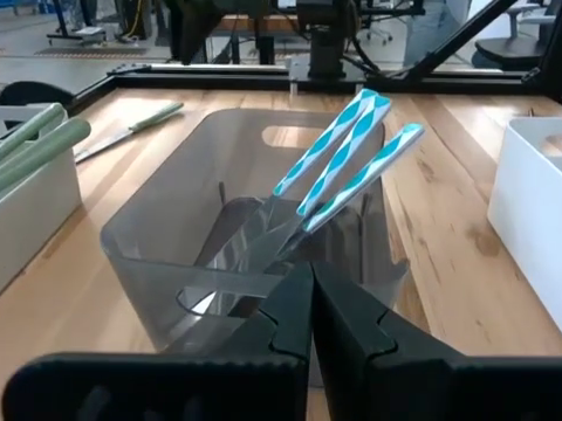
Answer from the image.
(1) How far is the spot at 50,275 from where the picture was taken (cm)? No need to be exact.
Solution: 27 centimetres.
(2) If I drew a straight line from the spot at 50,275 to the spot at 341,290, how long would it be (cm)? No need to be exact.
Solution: 26 centimetres.
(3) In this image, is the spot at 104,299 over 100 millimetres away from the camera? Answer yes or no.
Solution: Yes.
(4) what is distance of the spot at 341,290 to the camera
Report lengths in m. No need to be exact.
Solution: 0.08 metres.
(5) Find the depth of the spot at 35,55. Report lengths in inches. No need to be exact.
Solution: 156 inches.
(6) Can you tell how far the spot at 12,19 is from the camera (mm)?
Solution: 4938 millimetres.
